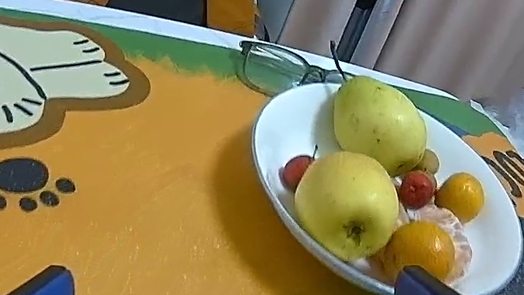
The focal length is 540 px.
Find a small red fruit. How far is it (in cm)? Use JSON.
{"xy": [415, 192], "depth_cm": 35.5}
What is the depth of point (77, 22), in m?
0.467
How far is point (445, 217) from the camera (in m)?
0.348
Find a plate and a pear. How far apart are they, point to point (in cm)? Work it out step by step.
Plate: at (295, 123), depth ≈ 38.8 cm
Pear: at (379, 123), depth ≈ 36.9 cm
Gap in the image plane ≈ 5.8 cm
Depth gap = 38.8 − 36.9 = 1.9 cm
Distance = √(gap in the image plane² + depth gap²) = √(5.8² + 1.9²) = 6.1 cm
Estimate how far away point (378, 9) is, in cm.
170.4
